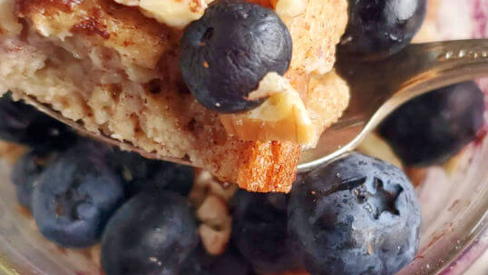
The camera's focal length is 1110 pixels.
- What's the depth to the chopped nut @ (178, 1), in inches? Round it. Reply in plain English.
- The range from the camera to the chopped nut @ (178, 1) is 5 in.
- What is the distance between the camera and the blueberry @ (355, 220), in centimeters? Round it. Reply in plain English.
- The distance from the camera to the blueberry @ (355, 220) is 14 cm.
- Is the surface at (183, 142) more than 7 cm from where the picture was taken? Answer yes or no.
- yes
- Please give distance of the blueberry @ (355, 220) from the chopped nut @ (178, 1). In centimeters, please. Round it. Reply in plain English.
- Taking depth into account, the blueberry @ (355, 220) and the chopped nut @ (178, 1) are 4 cm apart.
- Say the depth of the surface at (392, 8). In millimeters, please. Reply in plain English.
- The z-distance from the camera to the surface at (392, 8) is 144 mm.
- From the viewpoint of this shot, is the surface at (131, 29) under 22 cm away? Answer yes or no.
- yes
